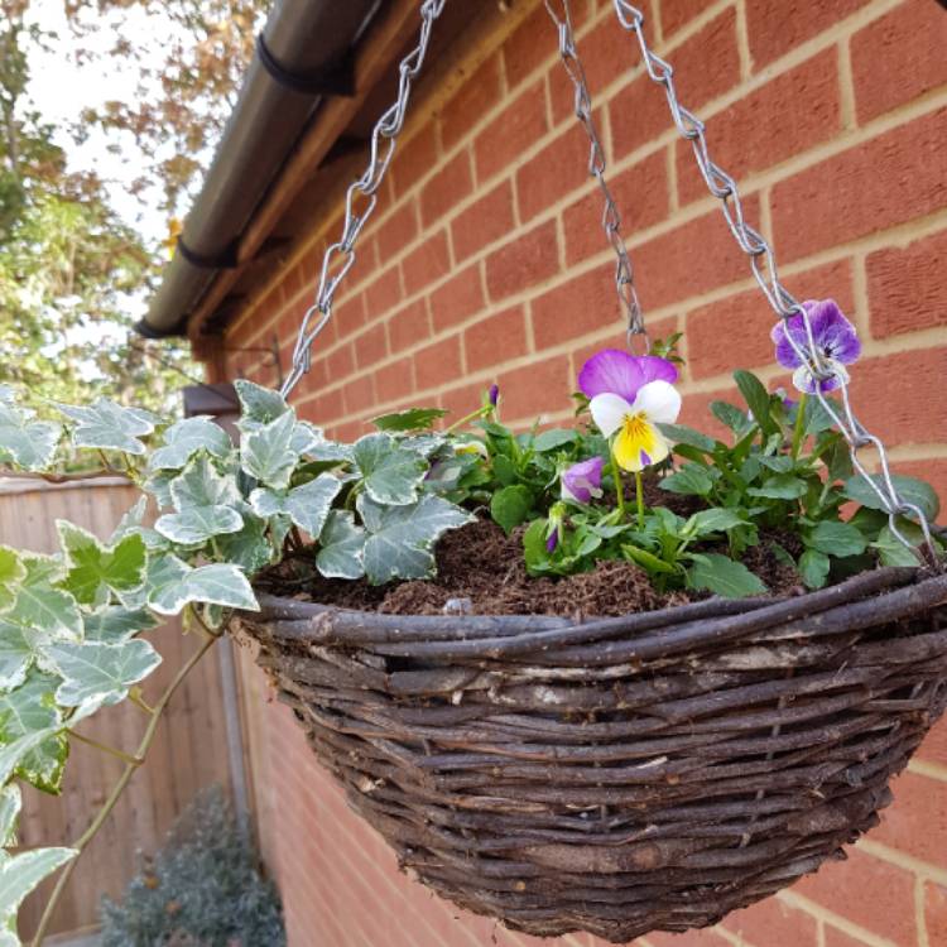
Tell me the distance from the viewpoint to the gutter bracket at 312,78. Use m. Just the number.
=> 1.47
